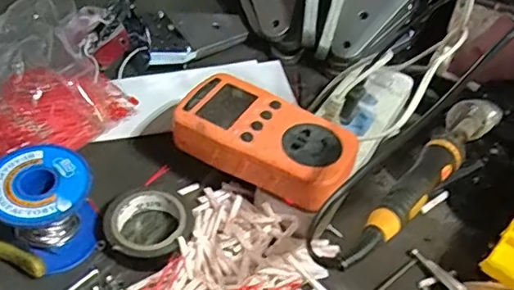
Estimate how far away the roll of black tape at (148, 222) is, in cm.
38.0
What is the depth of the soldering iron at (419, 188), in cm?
33.9
